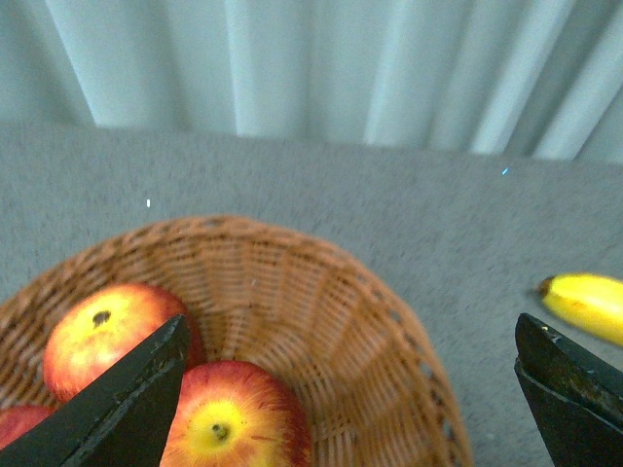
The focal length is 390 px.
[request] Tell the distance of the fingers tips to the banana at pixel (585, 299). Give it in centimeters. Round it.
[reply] 24 centimeters.
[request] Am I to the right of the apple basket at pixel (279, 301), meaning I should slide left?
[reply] Yes.
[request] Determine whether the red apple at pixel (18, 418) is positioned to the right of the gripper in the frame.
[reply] No.
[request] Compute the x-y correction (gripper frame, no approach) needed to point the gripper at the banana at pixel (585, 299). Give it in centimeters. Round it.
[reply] Right 18 centimeters, down 10 centimeters.
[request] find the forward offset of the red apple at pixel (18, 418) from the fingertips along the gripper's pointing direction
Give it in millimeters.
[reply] 17 millimeters.
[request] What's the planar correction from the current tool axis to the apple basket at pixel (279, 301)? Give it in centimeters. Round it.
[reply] Left 3 centimeters, down 9 centimeters.
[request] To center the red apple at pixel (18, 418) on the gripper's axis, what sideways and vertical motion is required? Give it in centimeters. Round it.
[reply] Left 12 centimeters, down 6 centimeters.
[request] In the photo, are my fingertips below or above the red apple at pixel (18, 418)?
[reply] Above.
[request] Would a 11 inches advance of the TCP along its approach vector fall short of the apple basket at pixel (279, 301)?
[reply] No.
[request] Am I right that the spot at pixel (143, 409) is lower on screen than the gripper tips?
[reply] Yes.
